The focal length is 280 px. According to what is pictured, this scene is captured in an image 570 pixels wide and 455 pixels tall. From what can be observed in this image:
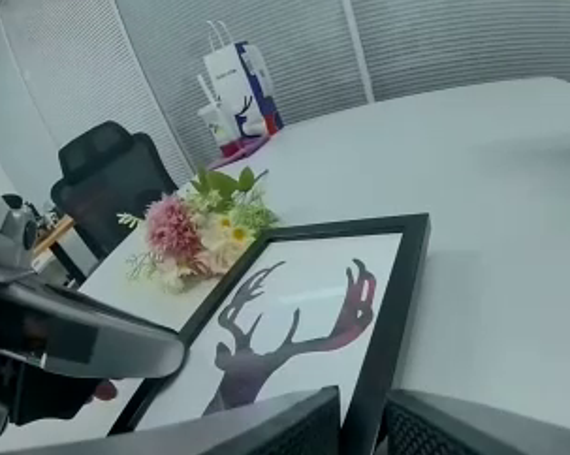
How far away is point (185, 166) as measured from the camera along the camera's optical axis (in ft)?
5.922

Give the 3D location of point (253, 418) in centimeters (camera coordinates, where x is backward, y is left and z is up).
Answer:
(-8.0, 1.3, -5.9)

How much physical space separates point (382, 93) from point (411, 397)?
1.388 metres

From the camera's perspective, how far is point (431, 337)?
0.476 feet

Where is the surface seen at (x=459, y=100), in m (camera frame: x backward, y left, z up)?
(-0.554, -0.387, 0.310)

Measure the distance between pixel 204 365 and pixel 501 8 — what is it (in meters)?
1.532

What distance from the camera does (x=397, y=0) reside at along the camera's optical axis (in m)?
0.980

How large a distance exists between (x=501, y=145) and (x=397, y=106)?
1.390 ft

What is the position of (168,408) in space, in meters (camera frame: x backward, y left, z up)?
(-0.149, 0.073, -0.103)

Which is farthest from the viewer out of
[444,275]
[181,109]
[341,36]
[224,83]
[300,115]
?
[181,109]

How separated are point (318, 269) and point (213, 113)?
0.659 meters

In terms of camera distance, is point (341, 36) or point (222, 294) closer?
point (222, 294)

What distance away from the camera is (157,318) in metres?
0.291

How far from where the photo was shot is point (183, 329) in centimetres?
18.2

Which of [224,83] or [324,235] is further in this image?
[224,83]

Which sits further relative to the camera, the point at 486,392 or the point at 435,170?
the point at 435,170

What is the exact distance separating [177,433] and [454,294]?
6.75 inches

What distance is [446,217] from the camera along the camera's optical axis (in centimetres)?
23.1

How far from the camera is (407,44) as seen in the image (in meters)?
1.066

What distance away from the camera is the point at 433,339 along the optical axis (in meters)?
0.143

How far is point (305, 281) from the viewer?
0.174m

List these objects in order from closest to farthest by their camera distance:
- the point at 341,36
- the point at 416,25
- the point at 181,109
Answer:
the point at 416,25
the point at 341,36
the point at 181,109

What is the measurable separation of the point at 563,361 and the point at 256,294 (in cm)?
18.7
